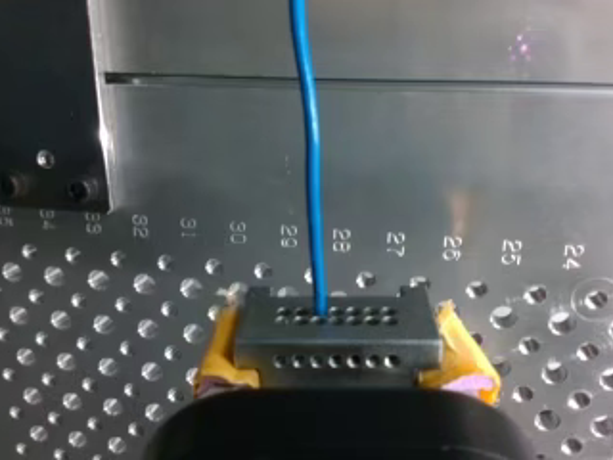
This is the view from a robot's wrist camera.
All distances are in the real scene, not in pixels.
As the crow flies, point (541, 39) to point (0, 43) is 18.7 cm.
Relative to the camera, point (8, 58) sits at a depth of 21.7 cm.
Comparing how far point (527, 58) and point (133, 87) are from the camera, the nearer is point (527, 58).
Measured from the camera, point (343, 106) is 19.8 cm away.
Measured from the camera, point (541, 39) is 17.8 cm away.
Point (294, 89) sits 20.0 cm from the camera.
